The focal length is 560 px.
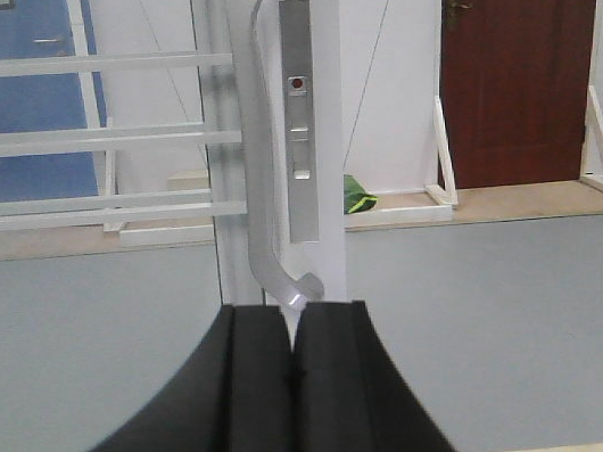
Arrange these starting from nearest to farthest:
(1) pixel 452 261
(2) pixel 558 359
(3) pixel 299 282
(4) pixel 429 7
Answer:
(3) pixel 299 282, (2) pixel 558 359, (1) pixel 452 261, (4) pixel 429 7

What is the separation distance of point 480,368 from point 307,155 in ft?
4.534

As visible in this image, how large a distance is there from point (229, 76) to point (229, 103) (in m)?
0.021

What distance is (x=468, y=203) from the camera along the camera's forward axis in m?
3.114

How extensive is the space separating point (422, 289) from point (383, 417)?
7.010 ft

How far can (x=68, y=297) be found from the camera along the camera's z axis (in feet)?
7.293

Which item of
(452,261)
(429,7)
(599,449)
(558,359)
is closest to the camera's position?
(599,449)

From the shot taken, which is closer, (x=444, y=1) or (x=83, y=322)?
(x=83, y=322)

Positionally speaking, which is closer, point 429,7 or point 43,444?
point 43,444

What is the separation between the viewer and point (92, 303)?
2166 mm

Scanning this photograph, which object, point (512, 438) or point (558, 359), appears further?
point (558, 359)

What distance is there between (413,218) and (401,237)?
18.8 cm

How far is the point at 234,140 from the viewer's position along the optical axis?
472 mm

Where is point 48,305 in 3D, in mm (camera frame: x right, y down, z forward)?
(-967, 304, 2163)

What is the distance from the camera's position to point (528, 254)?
242.7 cm

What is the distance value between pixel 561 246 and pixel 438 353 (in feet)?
3.518

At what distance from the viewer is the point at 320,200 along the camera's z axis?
19.23 inches

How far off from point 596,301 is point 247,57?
1.983 m

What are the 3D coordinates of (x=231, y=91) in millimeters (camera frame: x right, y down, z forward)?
(-58, -112, 462)

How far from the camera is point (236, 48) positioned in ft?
1.309

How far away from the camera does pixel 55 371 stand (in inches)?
67.88

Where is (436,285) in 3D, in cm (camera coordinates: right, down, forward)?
(51.6, 22.6, 218.9)

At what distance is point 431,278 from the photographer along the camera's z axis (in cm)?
224.7
